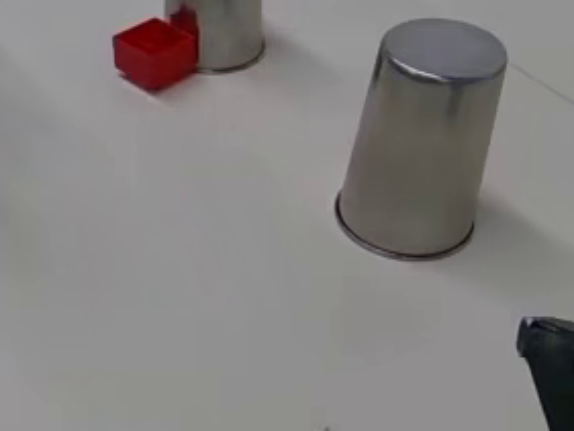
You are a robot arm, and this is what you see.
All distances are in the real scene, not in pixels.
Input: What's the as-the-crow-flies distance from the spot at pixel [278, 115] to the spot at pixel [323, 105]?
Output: 2.5 cm.
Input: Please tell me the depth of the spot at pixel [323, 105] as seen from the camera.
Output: 41.3 cm.
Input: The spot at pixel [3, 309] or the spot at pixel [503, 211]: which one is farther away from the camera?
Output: The spot at pixel [503, 211].
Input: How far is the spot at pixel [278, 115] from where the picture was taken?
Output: 40.3 cm.
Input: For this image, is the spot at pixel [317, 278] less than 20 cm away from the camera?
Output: No.
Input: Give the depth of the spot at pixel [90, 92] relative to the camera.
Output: 40.6 cm.
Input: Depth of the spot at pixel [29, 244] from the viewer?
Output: 32.0 cm.
